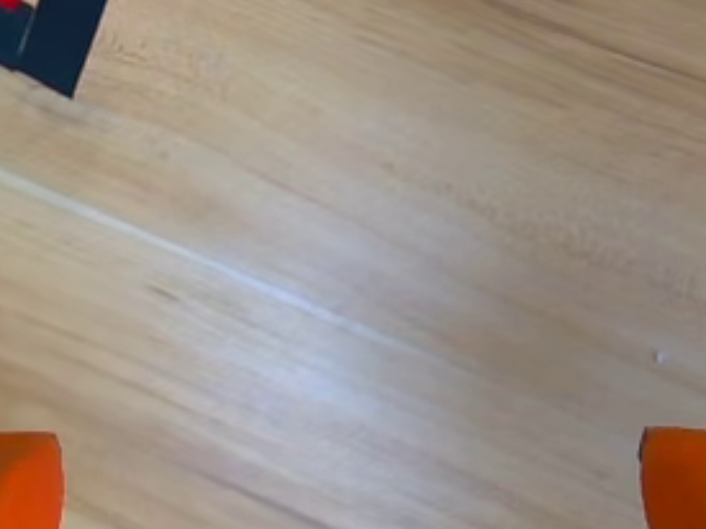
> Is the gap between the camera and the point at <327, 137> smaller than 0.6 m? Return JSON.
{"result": true}
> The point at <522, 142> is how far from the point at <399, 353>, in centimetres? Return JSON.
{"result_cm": 6.8}
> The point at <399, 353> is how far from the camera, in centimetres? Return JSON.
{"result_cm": 29.5}
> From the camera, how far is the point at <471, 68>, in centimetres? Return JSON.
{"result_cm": 29.0}
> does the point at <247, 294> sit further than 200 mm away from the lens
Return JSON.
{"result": true}
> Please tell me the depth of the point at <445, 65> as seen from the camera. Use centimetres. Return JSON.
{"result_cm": 29.1}
